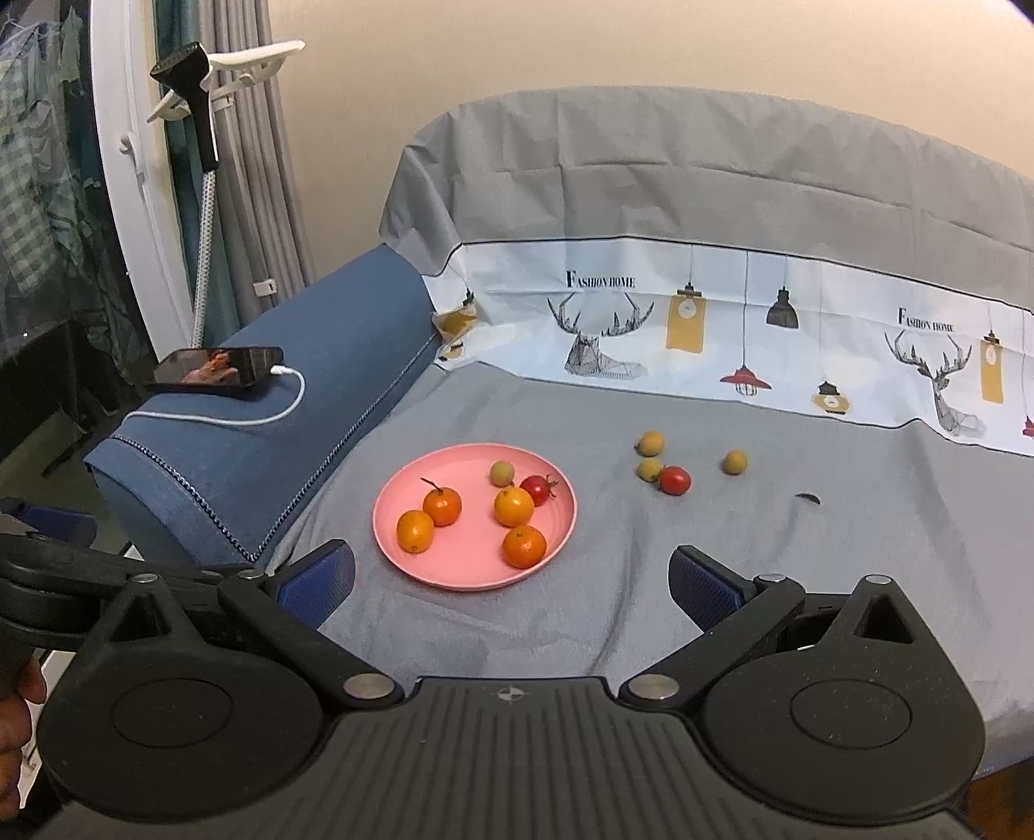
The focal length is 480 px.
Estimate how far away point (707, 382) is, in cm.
66.5
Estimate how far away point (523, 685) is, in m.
0.058
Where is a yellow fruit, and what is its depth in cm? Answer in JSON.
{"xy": [651, 444], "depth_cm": 54.8}
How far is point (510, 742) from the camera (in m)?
0.048
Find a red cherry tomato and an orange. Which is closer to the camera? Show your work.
Red cherry tomato: at (540, 488), depth ≈ 48.2 cm
Orange: at (525, 543), depth ≈ 41.4 cm
Comparison: 41.4 < 48.2
Closer to the camera: orange
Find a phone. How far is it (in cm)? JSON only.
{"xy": [224, 371], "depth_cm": 42.6}
